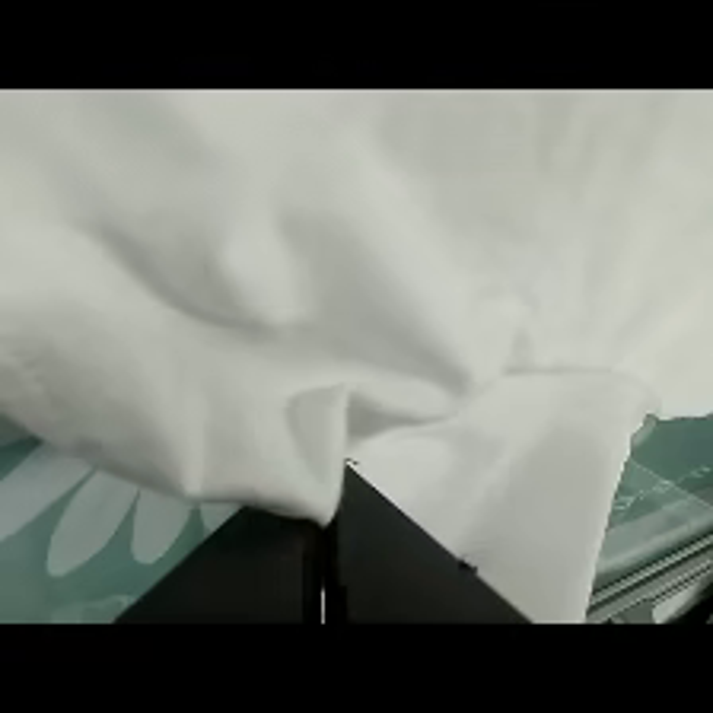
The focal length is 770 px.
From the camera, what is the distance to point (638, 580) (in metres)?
0.44

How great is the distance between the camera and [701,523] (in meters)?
0.45
